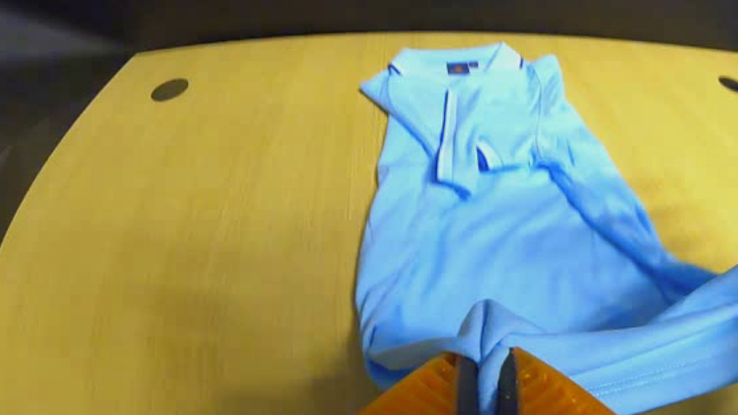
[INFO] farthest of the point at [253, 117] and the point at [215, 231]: the point at [253, 117]
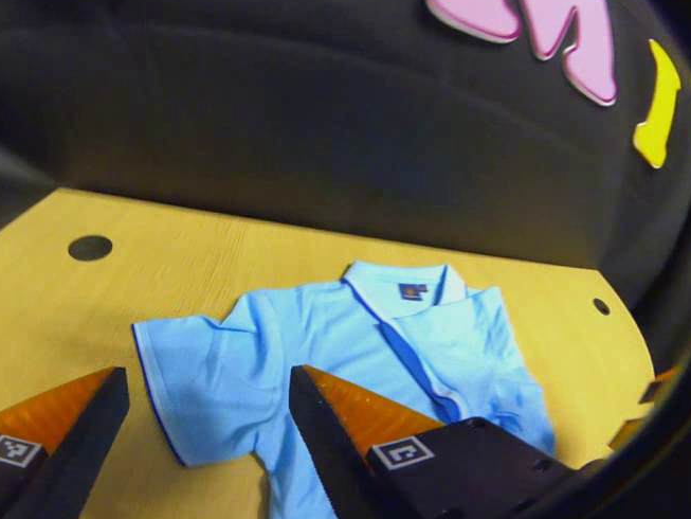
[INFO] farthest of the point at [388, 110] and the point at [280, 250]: the point at [280, 250]
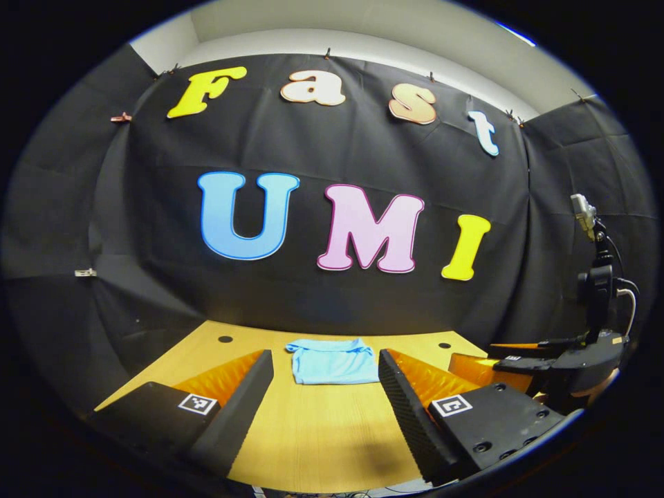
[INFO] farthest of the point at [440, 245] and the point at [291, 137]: the point at [440, 245]
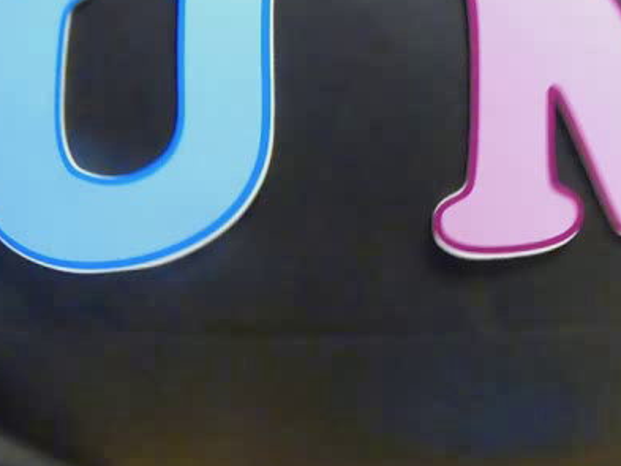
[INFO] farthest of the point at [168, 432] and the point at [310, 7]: the point at [168, 432]
